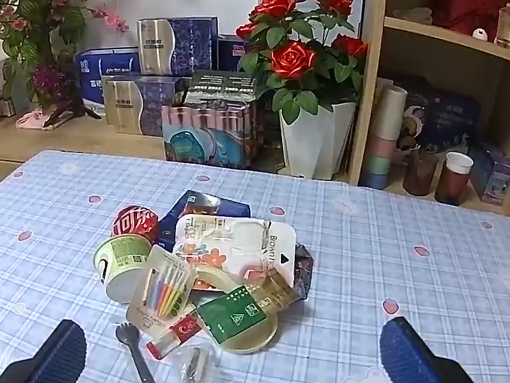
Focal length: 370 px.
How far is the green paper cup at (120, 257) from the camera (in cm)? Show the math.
Actual size ≈ 8.4 cm
Opposite edges: (109, 297), (127, 234)
Apparent size = √((127 − 109)² + (297 − 234)²) = 66 px
Depth = focal length × actual size / apparent size = 370 × 8.4 / 66 = 47.1 cm
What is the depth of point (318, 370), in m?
0.398
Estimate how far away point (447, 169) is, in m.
0.708
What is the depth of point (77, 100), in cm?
113.1
